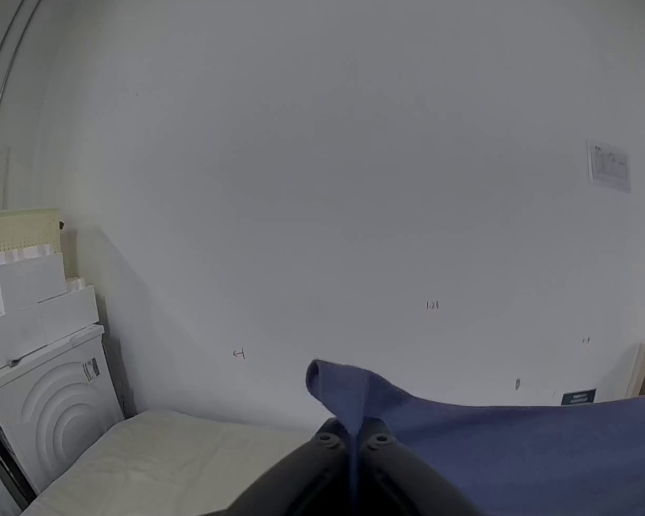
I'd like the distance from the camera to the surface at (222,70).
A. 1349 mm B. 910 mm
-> B. 910 mm
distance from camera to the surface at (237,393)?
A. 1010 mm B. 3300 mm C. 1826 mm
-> A. 1010 mm
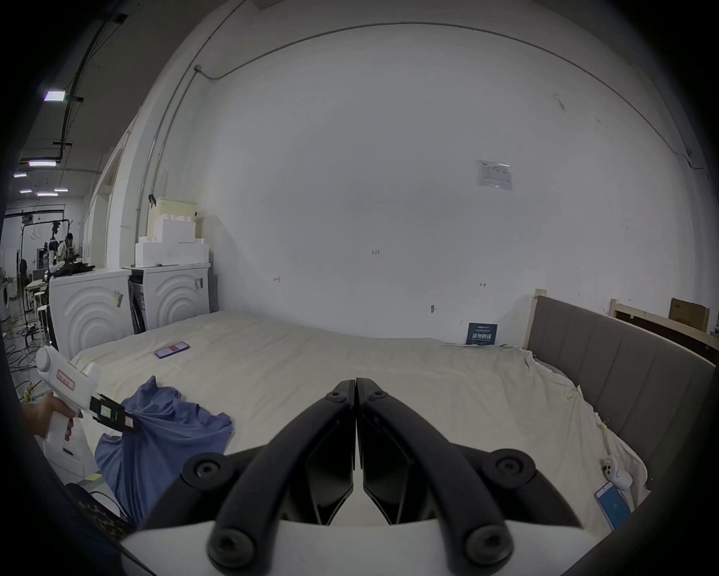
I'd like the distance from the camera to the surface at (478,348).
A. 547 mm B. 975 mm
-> B. 975 mm
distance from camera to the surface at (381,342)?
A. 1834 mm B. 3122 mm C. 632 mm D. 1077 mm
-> D. 1077 mm
